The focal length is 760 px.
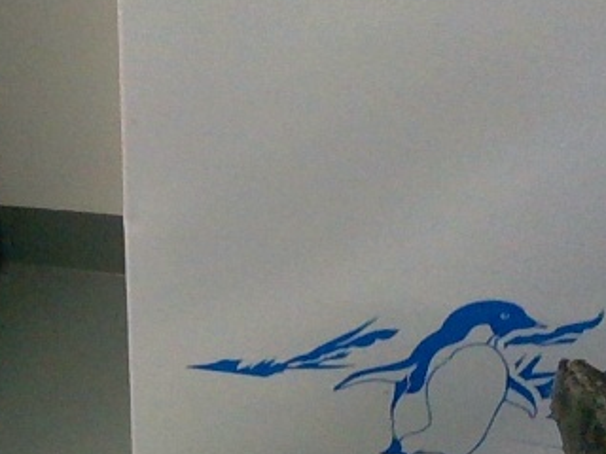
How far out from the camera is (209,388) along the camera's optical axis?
43.3 centimetres

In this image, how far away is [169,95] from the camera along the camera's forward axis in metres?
0.337

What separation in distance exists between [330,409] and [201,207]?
147mm

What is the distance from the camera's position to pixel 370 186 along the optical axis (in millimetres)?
361

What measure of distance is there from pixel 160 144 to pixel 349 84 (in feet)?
0.299

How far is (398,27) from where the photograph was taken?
322 millimetres

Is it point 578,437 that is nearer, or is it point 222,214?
point 578,437

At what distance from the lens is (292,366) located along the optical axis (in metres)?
0.421

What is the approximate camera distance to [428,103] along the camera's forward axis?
1.114 ft

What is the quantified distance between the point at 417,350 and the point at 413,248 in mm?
64

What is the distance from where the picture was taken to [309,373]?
16.65 inches

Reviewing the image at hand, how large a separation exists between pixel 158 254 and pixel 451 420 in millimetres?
190

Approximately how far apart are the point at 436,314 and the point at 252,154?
12.7cm

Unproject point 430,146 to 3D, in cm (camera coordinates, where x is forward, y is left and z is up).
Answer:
(34.9, -5.6, 3.6)

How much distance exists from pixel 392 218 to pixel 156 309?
0.445 feet

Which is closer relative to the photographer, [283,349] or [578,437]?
[578,437]

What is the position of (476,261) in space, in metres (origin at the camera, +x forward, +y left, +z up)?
(0.379, -0.081, -0.017)

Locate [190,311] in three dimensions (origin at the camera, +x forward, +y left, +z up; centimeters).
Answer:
(40.5, 6.1, -4.5)

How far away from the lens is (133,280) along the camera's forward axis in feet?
1.293

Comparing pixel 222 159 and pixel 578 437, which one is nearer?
pixel 578 437

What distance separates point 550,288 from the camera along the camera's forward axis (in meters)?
0.386
